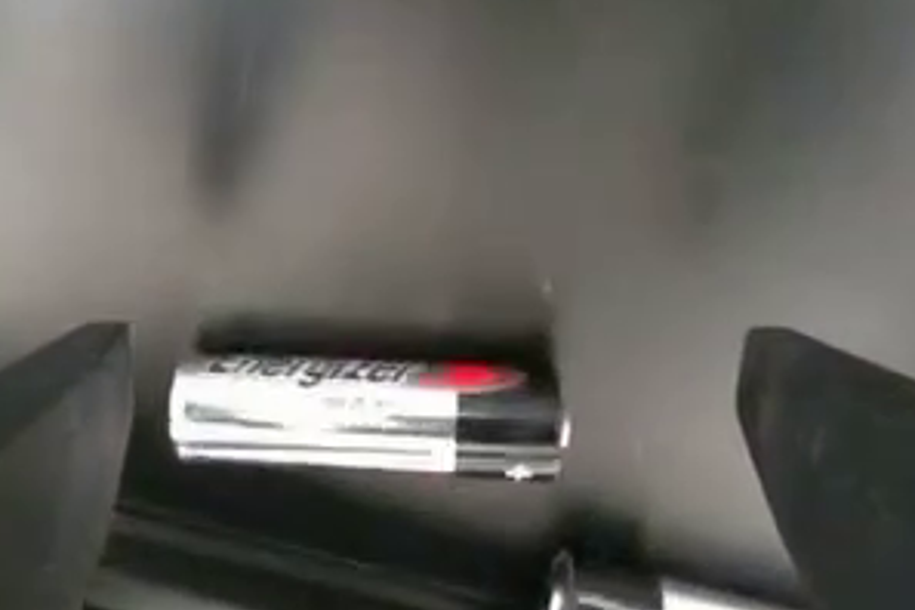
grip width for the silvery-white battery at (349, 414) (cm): 1.3
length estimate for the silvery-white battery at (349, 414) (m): 0.049
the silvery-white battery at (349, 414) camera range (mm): 125
